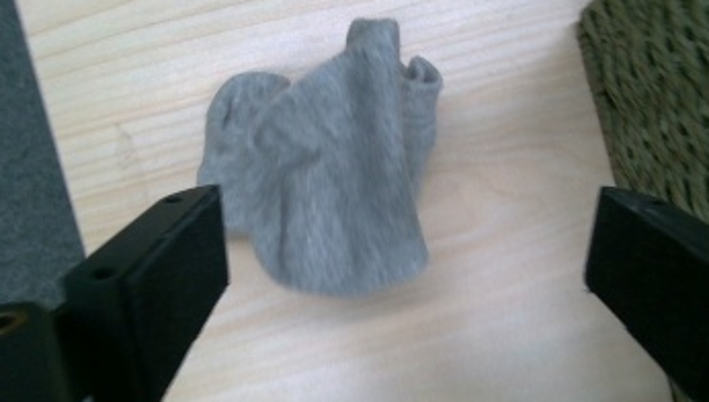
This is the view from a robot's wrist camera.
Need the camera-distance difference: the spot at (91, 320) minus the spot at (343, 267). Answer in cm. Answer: -10.8cm
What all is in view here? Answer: A crumpled grey cloth item on a pale wood surface, a green woven textured item, a dark grey strip of material and two black gripper jaws.
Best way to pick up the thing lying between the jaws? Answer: Pinch a raised fold from above and lift gently, since it's soft and will deform.
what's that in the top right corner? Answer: a green woven or knitted textured item
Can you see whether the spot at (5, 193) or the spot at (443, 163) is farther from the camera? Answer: the spot at (5, 193)
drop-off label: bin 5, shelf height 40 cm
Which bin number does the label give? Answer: bin 5
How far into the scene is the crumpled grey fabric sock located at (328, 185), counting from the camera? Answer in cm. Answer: 17.3cm
